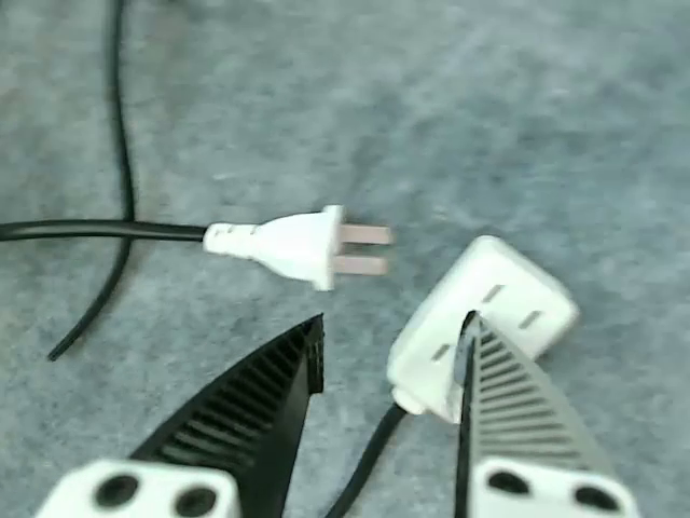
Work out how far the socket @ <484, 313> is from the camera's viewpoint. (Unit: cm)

12.5 cm

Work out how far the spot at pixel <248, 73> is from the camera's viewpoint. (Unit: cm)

13.6 cm

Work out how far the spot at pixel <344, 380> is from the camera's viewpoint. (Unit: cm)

15.7 cm

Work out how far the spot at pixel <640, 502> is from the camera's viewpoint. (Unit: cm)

15.4 cm

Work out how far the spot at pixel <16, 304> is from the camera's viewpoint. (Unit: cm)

16.8 cm

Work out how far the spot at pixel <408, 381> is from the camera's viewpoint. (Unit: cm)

13.5 cm

